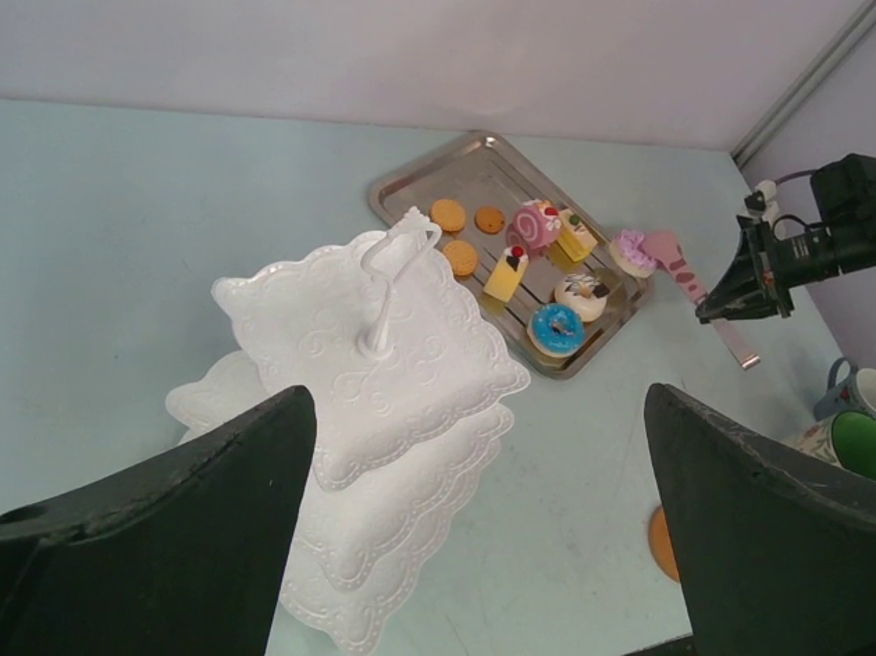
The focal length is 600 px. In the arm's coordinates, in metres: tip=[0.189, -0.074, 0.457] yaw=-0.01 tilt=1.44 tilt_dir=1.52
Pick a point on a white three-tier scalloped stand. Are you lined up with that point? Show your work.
White three-tier scalloped stand: pixel (359, 323)
Spot straight below the gripper: (344, 581)
Offset right in the picture ≈ -0.018 m, ignoring height (the point only appears right of the landing spot because of the viewpoint)
Offset up in the picture ≈ 0.135 m
Picture right, in the arm's axes = (cos(yaw), sin(yaw)) = (cos(-0.01), sin(-0.01)) = (1.000, -0.010)
Picture up, in the arm's axes = (-sin(yaw), cos(yaw)) = (0.010, 1.000)
Move = offset right × picture right + offset up × picture up = -0.018 × (1.000, -0.010) + 0.135 × (0.010, 1.000) = (-0.017, 0.135) m
Goal = tip + move = (0.189, -0.074) + (-0.017, 0.135) = (0.172, 0.061) m
Length of the move = √((-0.017)² + 0.135²) = 0.136 m
Lined up (within 0.02 m)? 0.136 ≥ 0.02, so no
